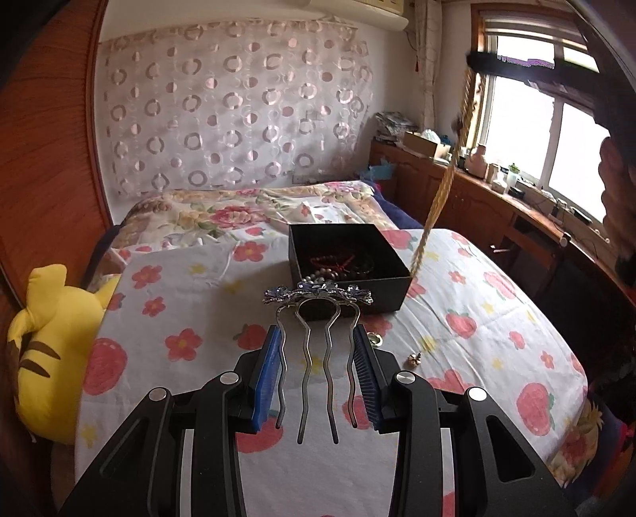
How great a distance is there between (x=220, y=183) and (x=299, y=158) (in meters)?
0.71

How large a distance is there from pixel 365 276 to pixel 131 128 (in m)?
2.11

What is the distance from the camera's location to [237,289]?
0.31 m

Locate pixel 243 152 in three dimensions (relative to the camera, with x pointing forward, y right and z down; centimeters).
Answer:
(178.0, -60.9, -96.6)

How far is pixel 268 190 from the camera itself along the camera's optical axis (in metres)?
1.32

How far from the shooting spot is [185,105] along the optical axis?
1348mm

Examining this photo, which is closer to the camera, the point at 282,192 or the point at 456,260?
the point at 456,260

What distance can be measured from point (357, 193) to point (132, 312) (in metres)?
1.26

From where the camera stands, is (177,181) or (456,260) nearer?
(456,260)

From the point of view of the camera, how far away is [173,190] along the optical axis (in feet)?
5.63

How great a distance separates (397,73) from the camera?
1677mm

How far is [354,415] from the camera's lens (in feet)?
0.62

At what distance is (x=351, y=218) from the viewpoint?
1.08m

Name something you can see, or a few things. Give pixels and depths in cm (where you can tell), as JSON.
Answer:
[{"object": "wooden cabinet", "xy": [497, 206], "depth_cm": 109.9}, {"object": "yellow plush toy", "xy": [51, 358]}, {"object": "flowered bedspread", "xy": [190, 318], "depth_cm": 25.8}, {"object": "open black box", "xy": [391, 284], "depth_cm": 25.9}, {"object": "necklace", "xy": [441, 191]}, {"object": "silver hair comb", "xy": [320, 289], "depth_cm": 13.7}]

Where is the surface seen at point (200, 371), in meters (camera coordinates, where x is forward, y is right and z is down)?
(0.207, -0.115, 0.099)

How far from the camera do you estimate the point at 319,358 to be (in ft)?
0.78

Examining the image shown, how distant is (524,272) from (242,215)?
1803 millimetres

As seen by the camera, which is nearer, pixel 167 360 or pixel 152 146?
pixel 167 360
